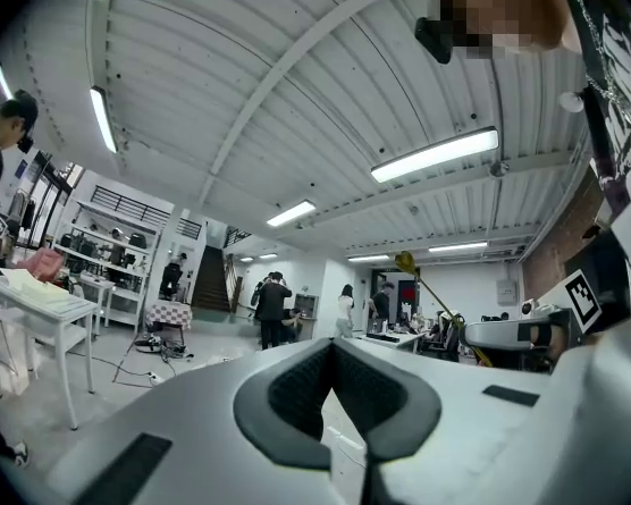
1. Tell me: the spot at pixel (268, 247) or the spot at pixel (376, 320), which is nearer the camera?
The spot at pixel (376, 320)
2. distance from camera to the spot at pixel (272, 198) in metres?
3.06 meters
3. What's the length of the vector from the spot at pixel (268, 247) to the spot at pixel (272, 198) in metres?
2.87 meters
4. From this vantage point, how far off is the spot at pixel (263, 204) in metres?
3.36 meters
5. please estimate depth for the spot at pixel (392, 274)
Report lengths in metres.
5.89 meters
